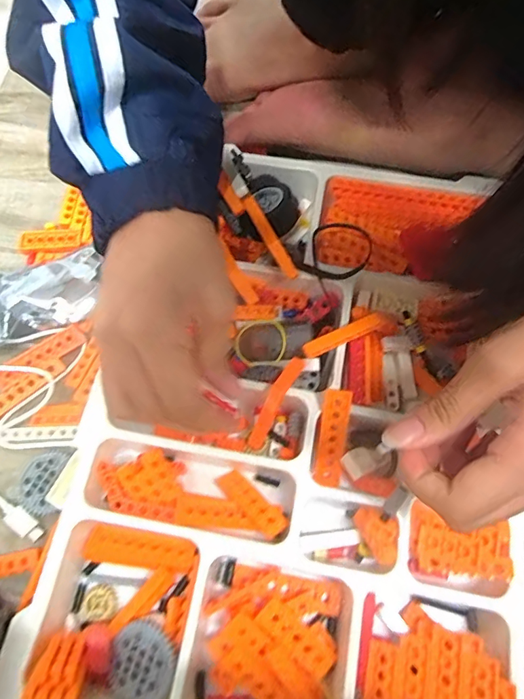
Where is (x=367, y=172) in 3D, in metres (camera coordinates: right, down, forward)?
(0.080, -0.135, 0.354)

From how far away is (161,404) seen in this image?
22.3 cm

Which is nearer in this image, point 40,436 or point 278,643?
point 278,643

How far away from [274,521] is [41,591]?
0.133 metres

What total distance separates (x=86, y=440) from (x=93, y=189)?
0.149 meters

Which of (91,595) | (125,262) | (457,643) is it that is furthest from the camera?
(91,595)

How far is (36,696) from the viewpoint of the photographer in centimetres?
22.1

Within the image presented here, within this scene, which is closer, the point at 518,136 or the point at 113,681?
the point at 113,681

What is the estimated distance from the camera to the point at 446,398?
8.44 inches

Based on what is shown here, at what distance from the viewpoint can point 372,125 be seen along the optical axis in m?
0.351

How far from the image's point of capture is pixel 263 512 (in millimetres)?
279

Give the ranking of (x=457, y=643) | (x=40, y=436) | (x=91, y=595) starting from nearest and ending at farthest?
(x=457, y=643)
(x=91, y=595)
(x=40, y=436)

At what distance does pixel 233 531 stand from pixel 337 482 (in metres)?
0.072

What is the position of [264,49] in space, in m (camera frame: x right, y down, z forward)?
(0.002, -0.251, 0.390)

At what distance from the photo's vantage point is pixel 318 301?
329 millimetres

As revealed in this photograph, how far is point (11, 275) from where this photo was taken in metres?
0.354

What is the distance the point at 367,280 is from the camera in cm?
32.9

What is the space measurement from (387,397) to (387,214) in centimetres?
13.9

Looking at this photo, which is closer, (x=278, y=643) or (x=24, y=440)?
(x=278, y=643)

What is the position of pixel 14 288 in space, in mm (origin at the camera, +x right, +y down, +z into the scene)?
(-181, -44, 341)

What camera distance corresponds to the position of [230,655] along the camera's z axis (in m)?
0.256

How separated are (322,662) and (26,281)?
0.314m
